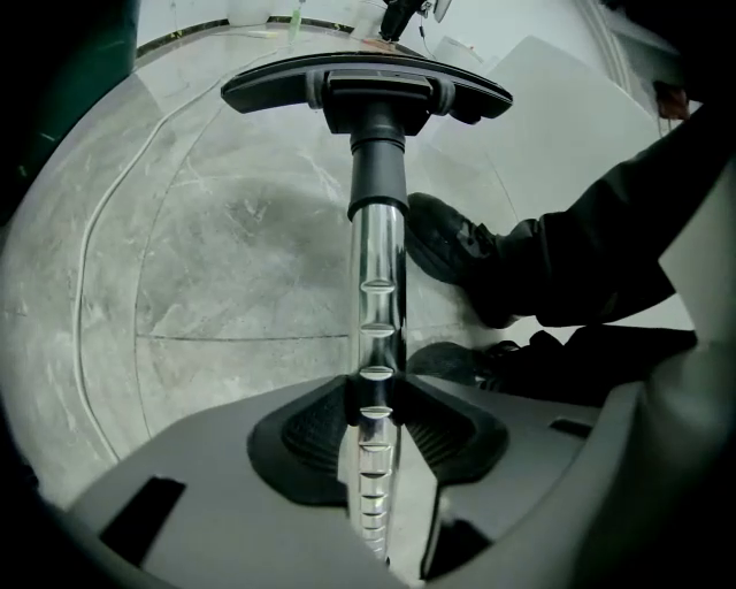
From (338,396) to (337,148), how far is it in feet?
1.027

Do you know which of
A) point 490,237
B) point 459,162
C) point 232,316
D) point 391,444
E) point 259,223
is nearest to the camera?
point 391,444

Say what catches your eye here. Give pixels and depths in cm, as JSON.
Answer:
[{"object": "tube", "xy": [377, 288], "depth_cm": 8.9}, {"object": "floor", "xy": [229, 230], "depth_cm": 14.6}]

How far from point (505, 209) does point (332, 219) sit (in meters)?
0.531

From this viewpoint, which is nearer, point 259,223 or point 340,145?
point 259,223

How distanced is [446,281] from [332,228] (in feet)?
0.556

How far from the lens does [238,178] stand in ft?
0.516

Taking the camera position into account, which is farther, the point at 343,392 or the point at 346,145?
the point at 346,145

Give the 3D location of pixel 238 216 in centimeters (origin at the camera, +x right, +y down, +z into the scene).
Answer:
(-14.2, -8.2, 15.2)

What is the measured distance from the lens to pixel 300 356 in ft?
0.498

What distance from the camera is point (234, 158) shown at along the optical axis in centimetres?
15.8

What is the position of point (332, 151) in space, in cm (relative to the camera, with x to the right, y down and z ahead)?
(-5.7, -21.5, 21.7)

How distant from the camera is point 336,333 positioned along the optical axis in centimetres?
17.1

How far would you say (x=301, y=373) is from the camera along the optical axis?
14.8 centimetres

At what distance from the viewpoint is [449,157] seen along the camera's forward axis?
352 millimetres

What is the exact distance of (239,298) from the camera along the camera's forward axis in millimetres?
141

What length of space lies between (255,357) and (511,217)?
67.6 centimetres

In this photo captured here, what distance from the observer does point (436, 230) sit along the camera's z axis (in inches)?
7.62
